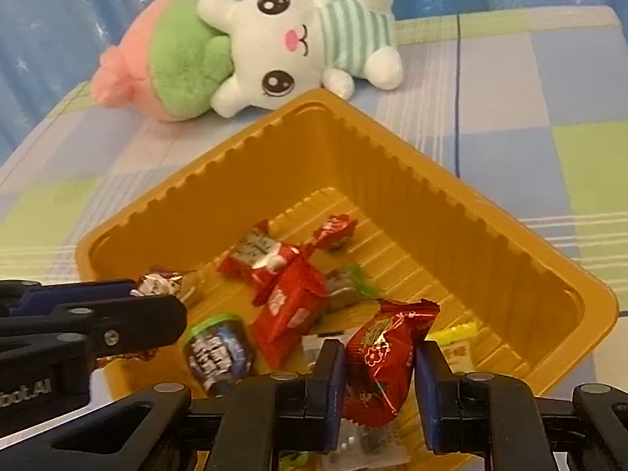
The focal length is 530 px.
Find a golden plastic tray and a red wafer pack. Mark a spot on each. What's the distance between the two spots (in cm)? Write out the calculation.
Golden plastic tray: pixel (429, 237), depth: about 30.4 cm
Red wafer pack: pixel (378, 355), depth: about 13.7 cm
Offset in the image plane: about 4.1 cm
Depth offset = 30.4 - 13.7 = 16.7 cm
Total distance = sqrt(offset in the image plane^2 + depth offset^2) = sqrt(4.1^2 + 16.7^2) = 17.2 cm
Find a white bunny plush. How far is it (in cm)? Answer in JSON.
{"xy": [296, 39], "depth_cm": 44.6}
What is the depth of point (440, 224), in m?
0.29
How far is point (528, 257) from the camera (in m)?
0.23
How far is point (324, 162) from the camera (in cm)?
38.5
